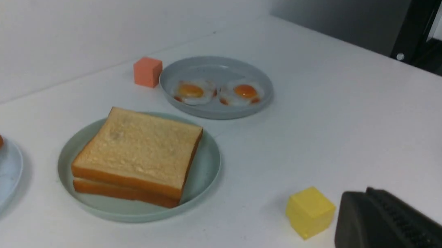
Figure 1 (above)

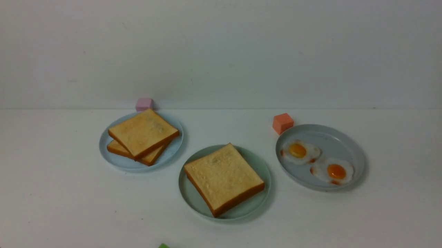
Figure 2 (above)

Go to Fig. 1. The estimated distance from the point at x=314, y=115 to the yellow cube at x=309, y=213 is 0.245 metres.
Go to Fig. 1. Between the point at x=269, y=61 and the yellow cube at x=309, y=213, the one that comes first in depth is the yellow cube at x=309, y=213.
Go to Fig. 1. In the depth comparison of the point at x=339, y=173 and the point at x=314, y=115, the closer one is the point at x=339, y=173.
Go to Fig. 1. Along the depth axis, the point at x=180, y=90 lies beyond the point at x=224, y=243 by 0.222 metres.
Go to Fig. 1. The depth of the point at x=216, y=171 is 0.436 metres.
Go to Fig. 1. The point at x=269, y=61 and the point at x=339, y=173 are 0.324 metres apart.
